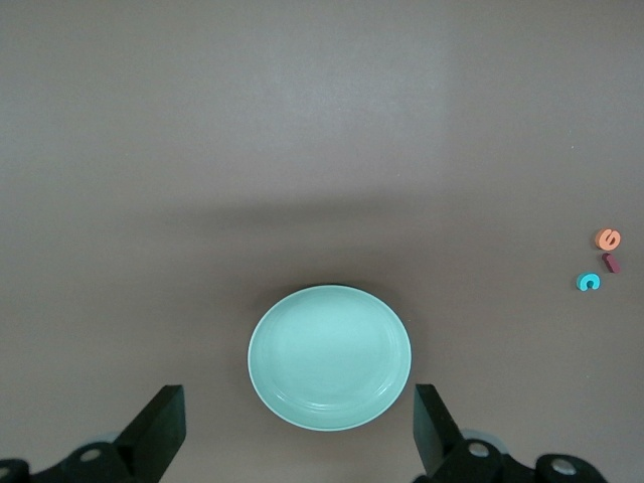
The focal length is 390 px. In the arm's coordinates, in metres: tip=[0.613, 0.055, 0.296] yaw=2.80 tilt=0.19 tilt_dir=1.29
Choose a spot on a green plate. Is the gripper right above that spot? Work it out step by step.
Green plate: at (329, 351)
Where the gripper would land: (312, 228)
Error right in the picture ≈ 0.017 m
Error up in the picture ≈ -0.156 m
Picture right, in the arm's axes = (cos(yaw), sin(yaw)) = (cos(2.80), sin(2.80)) = (-0.942, 0.335)
Picture up, in the arm's axes = (-sin(yaw), cos(yaw)) = (-0.335, -0.942)
Move = error right * picture right + error up * picture up = 0.017 * (-0.942, 0.335) + (-0.156) * (-0.335, -0.942) = (0.036, 0.153) m
Target = tip + move = (0.613, 0.055) + (0.036, 0.153) = (0.649, 0.208) m
Distance to move = sqrt(0.036^2 + 0.153^2) = 0.157 m
Lined up (within 0.02 m)? 0.157 >= 0.02, so no
